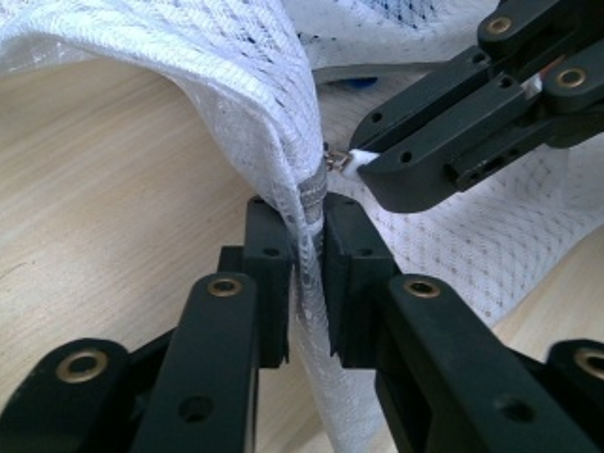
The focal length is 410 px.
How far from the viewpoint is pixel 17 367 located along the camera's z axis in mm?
116

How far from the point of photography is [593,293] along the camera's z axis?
18.3cm

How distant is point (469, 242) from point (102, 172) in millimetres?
146

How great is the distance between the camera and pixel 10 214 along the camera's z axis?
13.6cm

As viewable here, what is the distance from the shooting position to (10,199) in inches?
5.44

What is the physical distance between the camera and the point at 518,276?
168 millimetres

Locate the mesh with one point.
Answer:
(157, 48)

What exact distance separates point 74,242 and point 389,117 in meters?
0.111

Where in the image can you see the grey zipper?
(310,193)

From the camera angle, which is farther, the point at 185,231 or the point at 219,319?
the point at 185,231

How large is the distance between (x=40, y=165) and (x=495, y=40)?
0.153 meters

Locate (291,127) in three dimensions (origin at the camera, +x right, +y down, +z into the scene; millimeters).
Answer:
(-2, -20, 85)

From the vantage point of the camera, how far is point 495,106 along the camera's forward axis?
96mm

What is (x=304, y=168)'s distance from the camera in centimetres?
8.9

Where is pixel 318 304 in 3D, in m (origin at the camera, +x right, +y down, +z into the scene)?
(0.004, 0.019, 0.098)

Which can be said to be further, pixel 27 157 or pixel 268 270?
pixel 27 157

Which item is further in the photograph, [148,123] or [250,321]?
[148,123]

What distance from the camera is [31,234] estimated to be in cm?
13.4

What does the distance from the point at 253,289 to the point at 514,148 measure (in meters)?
0.072
